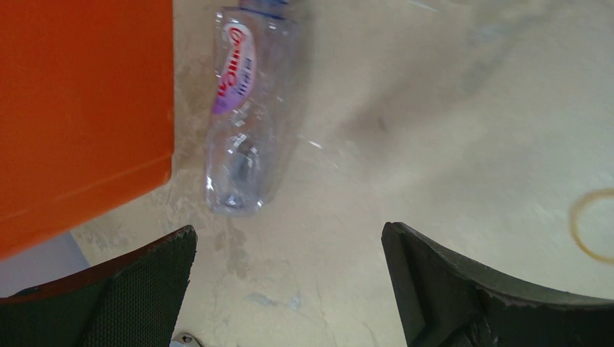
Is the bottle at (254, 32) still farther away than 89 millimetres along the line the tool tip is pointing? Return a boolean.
true
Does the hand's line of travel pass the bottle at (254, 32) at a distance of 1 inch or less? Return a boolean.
false
